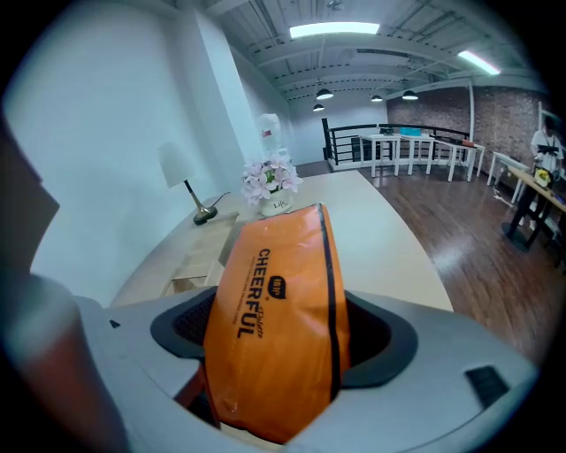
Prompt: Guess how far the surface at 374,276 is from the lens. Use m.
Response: 0.202 m

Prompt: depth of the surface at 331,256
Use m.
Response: 0.088 m

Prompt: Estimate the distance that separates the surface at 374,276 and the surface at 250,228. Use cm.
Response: 22.8 cm

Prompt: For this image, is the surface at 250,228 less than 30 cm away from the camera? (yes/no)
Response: yes

